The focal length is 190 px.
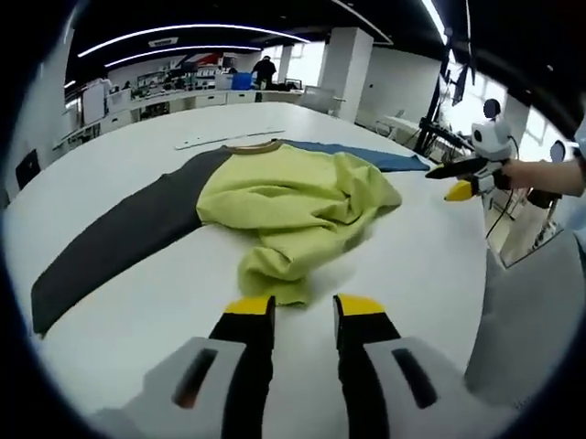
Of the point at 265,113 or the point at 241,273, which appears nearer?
the point at 241,273

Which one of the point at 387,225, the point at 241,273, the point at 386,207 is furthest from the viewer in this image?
the point at 386,207

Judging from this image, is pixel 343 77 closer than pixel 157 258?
No

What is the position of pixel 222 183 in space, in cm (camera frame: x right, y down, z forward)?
(-11.1, -4.3, 24.9)

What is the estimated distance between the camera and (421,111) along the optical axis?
11.184 feet

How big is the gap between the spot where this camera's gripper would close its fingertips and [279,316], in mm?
31

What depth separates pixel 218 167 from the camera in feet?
0.950

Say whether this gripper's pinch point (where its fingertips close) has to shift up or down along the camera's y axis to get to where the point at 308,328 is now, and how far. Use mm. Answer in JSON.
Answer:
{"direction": "down", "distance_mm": 34}

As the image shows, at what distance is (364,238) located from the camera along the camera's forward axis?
0.704ft

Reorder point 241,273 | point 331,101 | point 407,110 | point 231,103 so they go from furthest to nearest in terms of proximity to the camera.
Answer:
point 407,110, point 331,101, point 231,103, point 241,273

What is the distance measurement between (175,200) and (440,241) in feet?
1.233

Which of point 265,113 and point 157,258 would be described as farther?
point 265,113

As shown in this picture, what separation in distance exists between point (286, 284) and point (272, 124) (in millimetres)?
538

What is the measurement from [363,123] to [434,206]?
5.037m

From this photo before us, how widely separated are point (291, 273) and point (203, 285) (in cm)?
7.8

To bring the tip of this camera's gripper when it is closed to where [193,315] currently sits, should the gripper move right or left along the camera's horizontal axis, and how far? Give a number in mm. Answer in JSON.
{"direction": "left", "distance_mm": 80}

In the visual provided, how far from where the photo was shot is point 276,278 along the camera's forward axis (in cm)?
14.6

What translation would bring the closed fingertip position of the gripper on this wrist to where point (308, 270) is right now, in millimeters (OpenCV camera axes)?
(7, -11, 10)

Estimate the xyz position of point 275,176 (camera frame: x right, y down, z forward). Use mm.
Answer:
(-40, -57, 280)

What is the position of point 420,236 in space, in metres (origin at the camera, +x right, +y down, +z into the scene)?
(0.165, 0.030, 0.233)

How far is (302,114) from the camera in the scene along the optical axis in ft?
2.559

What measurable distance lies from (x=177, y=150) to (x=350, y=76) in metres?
4.269

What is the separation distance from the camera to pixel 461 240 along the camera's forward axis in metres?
0.240

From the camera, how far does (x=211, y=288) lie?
13.8 centimetres

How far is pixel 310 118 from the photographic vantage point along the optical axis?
2.401 feet

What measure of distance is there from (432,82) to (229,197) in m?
5.103

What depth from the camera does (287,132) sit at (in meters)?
0.506
